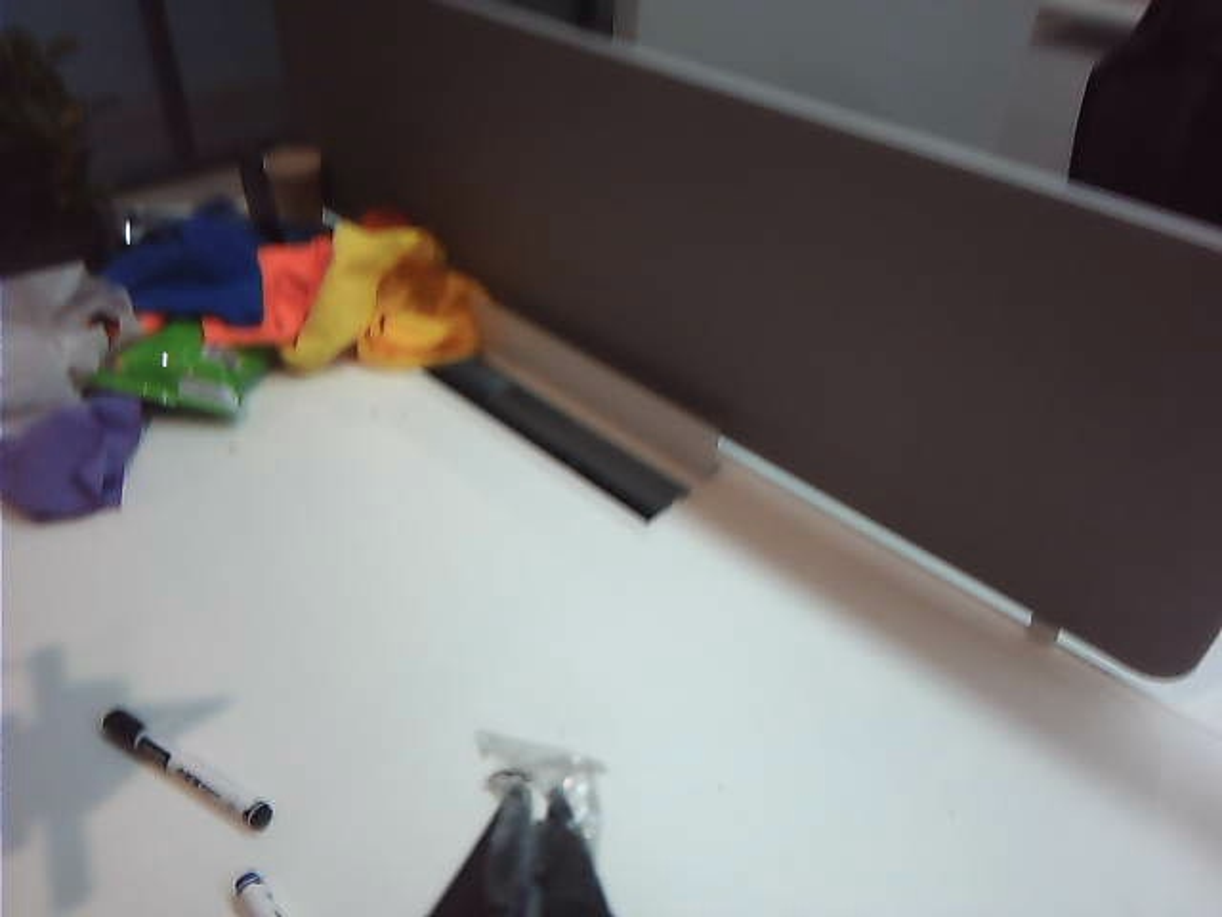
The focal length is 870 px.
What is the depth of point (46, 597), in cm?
69.6
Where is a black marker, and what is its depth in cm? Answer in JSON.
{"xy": [125, 730], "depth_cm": 59.7}
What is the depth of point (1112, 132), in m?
1.484
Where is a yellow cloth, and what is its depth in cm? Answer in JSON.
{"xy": [367, 253], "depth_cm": 95.3}
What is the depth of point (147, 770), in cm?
58.4
